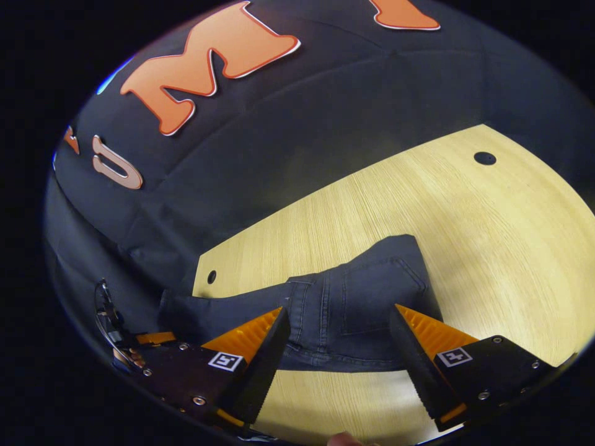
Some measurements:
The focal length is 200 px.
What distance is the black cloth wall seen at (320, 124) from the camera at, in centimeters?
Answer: 32.2
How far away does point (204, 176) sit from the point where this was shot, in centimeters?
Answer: 40.5
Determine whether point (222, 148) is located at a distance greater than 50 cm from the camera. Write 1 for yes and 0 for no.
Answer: 0
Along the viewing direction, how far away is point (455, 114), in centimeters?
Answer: 27.6
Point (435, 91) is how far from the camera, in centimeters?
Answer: 23.3
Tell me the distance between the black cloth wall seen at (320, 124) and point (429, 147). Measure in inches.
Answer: 10.8
